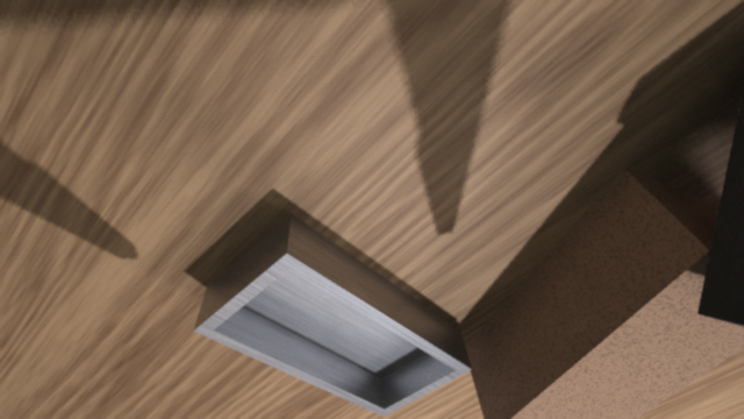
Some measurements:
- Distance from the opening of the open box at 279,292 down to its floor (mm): 13
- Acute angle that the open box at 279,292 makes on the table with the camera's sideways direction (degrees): 47
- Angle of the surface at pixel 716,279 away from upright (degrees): 0
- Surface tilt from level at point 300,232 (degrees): 90
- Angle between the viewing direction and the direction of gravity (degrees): 38
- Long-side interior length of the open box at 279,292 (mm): 80
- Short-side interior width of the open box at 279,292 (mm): 36
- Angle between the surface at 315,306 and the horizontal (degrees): 0
